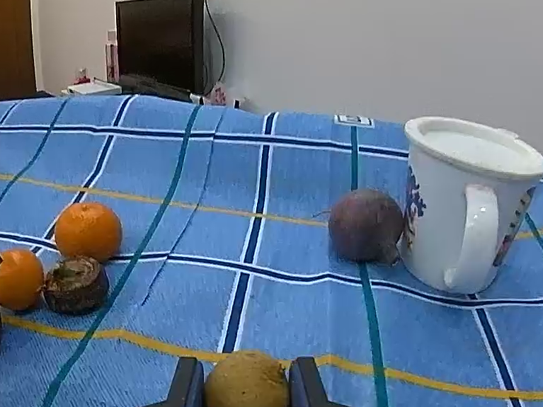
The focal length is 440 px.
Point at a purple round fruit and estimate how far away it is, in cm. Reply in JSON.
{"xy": [365, 224], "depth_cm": 26.8}
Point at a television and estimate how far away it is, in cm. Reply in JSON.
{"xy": [160, 44], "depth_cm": 183.2}
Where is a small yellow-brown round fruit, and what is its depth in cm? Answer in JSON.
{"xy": [246, 398], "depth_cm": 10.7}
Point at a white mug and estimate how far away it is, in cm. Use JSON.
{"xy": [468, 203], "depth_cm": 21.3}
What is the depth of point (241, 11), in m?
1.562
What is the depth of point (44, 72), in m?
3.713
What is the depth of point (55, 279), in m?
0.231
